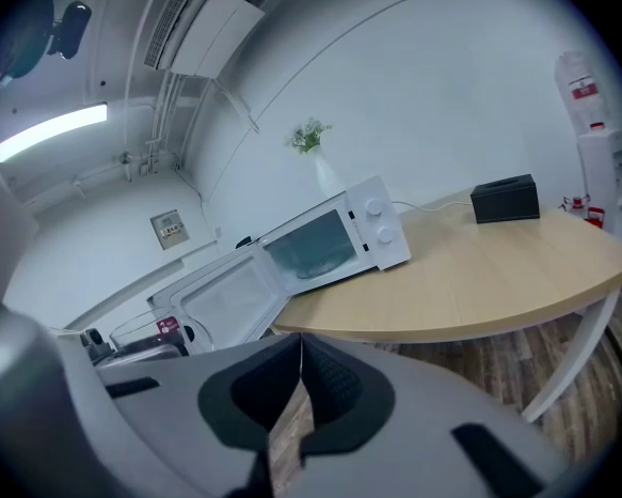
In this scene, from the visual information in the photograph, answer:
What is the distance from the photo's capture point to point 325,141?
3.749ft

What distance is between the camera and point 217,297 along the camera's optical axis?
0.36m

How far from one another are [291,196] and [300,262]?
92.5cm

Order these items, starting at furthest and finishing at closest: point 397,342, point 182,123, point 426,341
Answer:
1. point 182,123
2. point 397,342
3. point 426,341

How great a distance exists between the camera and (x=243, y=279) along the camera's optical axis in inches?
18.00

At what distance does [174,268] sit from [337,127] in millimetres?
2806

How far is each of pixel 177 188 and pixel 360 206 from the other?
3.27 meters

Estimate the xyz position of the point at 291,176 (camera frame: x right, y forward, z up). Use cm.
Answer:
(-17.4, 143.1, 67.6)

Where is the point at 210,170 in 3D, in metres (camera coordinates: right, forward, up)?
(-1.509, 2.064, 1.213)

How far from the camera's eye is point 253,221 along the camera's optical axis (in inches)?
76.62

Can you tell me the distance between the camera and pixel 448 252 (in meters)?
0.36

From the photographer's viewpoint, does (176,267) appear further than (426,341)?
Yes

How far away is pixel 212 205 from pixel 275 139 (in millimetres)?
1659

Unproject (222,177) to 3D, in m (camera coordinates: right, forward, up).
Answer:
(-1.225, 1.968, 1.006)

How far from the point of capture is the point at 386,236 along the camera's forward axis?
40.2cm

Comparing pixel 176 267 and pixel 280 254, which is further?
pixel 176 267

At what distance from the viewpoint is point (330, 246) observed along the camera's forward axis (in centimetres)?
75.4

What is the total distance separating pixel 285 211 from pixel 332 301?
1.33 metres

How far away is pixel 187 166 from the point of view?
2361 mm

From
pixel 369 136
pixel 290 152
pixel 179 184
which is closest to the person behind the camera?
pixel 369 136

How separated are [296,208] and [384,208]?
4.024 ft

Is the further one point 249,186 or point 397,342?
point 249,186

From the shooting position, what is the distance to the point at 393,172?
0.99m
